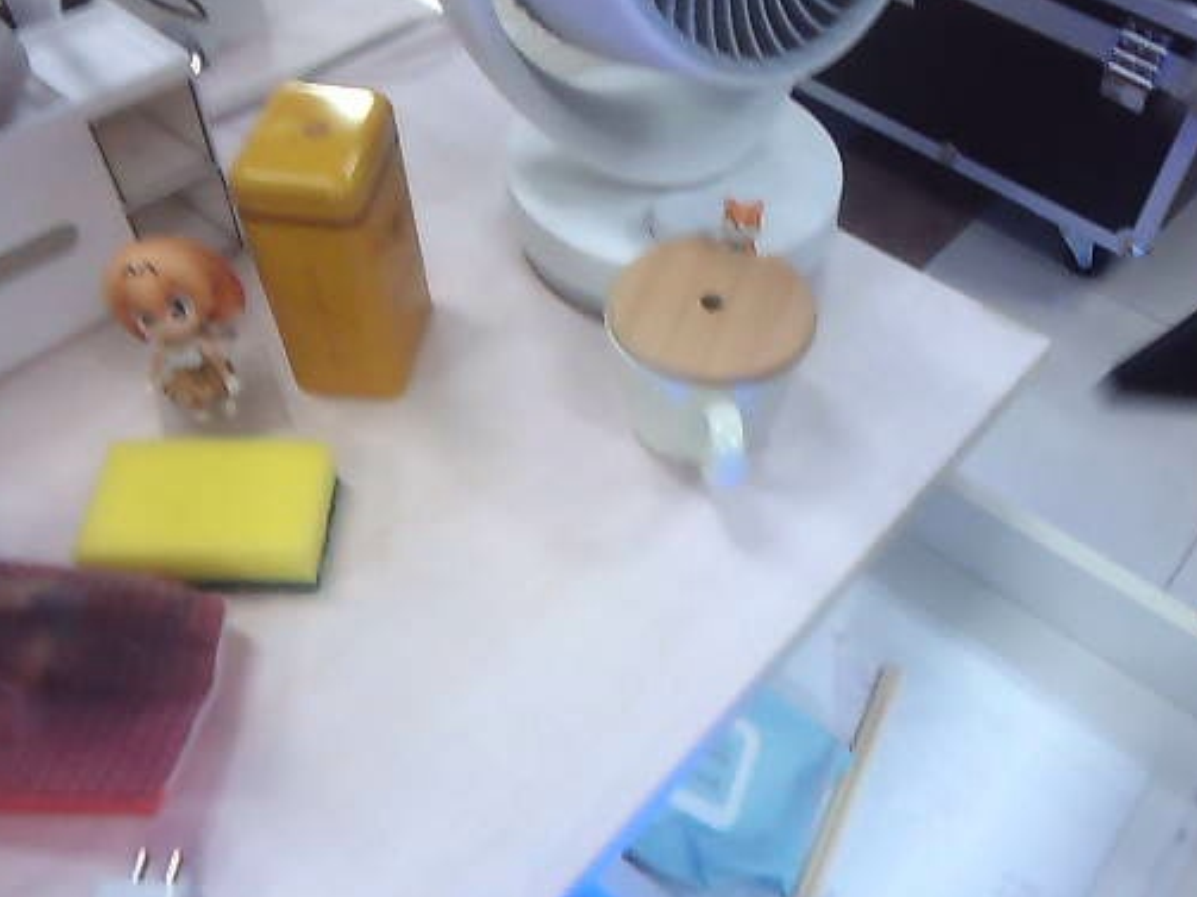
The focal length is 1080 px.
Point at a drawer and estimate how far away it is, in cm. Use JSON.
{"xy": [1095, 819], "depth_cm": 64.8}
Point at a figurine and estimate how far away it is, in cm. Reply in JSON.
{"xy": [170, 286], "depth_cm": 50.5}
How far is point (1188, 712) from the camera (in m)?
0.696
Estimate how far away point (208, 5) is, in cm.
74.4
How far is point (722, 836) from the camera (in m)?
0.596
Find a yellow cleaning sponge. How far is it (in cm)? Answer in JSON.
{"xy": [186, 510], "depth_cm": 49.8}
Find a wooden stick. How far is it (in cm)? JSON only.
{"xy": [884, 688], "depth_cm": 68.6}
